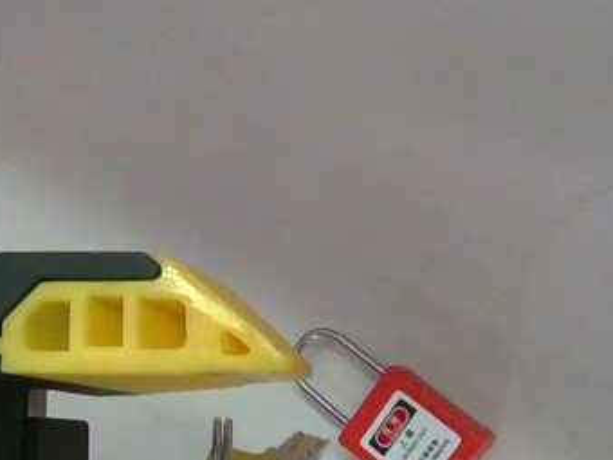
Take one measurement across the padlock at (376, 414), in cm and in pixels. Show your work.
True size ≈ 3.9 cm
Endpoints: (349, 449), (410, 371)
Size in pixels = sqrt((410 - 349)^2 + (449 - 371)^2) = 99 px
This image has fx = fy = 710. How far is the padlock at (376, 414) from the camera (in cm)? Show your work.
Depth = focal length * true size / size in pixels = 710 * 3.9 / 99 = 28.0 cm
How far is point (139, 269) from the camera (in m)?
0.15
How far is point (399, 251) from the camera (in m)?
0.30
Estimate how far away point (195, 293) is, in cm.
14.4
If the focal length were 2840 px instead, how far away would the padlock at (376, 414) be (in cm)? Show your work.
Depth = focal length * true size / size in pixels = 2840 * 3.9 / 99 = 111.9 cm
